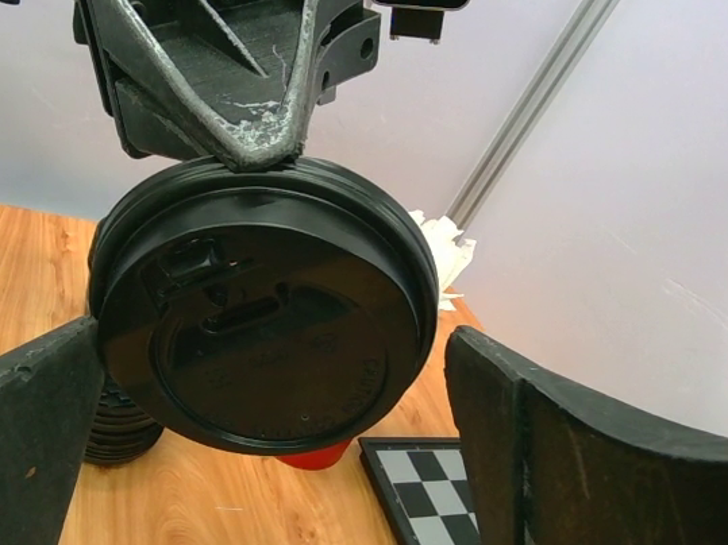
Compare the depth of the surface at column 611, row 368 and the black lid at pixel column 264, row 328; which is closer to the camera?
black lid at pixel column 264, row 328

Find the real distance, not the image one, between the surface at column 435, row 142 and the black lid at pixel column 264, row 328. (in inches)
31.0

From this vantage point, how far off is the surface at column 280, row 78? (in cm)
14.3

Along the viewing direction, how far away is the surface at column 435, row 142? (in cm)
88.2

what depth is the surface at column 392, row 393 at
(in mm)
148

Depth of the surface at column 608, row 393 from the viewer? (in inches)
29.7

